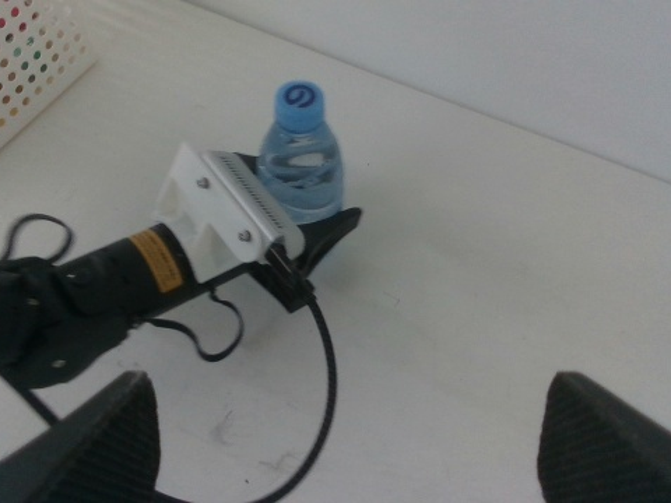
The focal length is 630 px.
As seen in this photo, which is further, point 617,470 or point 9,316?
point 9,316

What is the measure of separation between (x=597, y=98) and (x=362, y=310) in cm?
26.6

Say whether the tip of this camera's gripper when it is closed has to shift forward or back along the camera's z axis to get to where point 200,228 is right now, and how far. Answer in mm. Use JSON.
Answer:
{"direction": "forward", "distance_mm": 257}

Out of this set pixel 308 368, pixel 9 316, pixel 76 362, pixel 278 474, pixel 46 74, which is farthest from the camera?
pixel 46 74

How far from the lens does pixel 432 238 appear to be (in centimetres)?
54.3

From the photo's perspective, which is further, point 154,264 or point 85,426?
point 154,264

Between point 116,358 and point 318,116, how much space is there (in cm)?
25.0

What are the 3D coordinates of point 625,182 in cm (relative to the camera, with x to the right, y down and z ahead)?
(25.4, -6.1, 56.5)

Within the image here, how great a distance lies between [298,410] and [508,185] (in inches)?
10.83

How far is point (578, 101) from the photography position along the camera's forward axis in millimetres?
552

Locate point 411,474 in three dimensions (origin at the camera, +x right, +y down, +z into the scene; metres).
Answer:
(0.052, 0.153, 0.438)

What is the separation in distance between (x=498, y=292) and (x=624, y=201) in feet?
0.479

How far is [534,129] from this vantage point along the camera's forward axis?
60.4 centimetres

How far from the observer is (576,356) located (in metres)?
0.481

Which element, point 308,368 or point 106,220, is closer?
point 308,368

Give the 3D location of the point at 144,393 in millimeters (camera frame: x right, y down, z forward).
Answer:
(-33, 25, 109)

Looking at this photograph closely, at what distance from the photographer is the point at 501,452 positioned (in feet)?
1.459

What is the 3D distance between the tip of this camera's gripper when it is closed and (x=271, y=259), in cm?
23.9

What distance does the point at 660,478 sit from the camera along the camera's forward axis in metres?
0.082

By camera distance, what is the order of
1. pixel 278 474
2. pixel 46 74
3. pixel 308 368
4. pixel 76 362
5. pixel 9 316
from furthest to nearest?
pixel 46 74
pixel 308 368
pixel 278 474
pixel 76 362
pixel 9 316

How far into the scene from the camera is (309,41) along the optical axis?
0.672m

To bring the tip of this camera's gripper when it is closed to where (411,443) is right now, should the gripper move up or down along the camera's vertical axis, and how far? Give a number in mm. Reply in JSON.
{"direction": "down", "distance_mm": 104}

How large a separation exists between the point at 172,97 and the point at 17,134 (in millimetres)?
147

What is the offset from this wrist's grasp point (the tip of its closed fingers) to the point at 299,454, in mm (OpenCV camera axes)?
(-28, 111, 324)

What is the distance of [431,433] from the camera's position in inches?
17.85

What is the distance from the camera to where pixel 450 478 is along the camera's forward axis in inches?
17.18

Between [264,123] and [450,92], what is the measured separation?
18.6 centimetres
